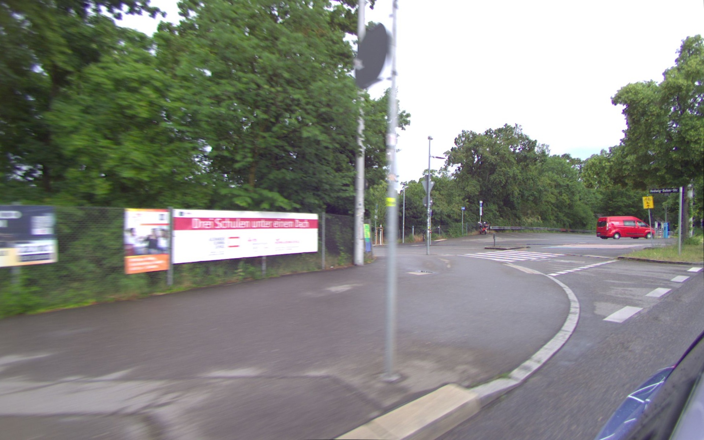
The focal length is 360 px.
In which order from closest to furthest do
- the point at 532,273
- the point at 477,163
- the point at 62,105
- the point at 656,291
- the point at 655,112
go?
1. the point at 62,105
2. the point at 656,291
3. the point at 532,273
4. the point at 655,112
5. the point at 477,163

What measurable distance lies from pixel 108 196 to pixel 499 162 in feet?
135

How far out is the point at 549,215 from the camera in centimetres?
5396

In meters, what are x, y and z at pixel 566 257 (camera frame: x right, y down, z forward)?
(9.71, 1.78, 16.09)

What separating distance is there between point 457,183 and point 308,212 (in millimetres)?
37737

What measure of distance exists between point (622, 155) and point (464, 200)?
763 inches

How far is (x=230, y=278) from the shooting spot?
798cm

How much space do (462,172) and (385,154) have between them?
99.8ft

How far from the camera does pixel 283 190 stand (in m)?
10.2

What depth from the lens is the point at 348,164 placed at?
12766mm

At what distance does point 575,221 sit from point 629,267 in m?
56.7

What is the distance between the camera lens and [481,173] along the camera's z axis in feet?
155

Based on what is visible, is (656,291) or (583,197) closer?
(656,291)

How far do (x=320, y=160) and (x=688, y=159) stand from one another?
2151cm

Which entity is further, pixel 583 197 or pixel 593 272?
pixel 583 197

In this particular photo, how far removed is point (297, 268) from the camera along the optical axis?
31.8ft

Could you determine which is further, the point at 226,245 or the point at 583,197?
the point at 583,197

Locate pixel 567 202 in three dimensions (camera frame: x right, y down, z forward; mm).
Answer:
(34496, -2042, 57105)

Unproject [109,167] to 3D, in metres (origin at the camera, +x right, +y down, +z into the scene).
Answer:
(-4.53, -0.89, 6.93)

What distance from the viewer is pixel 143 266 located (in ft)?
21.5

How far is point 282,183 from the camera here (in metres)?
9.39

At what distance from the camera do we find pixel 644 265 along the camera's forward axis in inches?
497

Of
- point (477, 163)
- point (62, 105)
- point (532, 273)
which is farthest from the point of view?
point (477, 163)
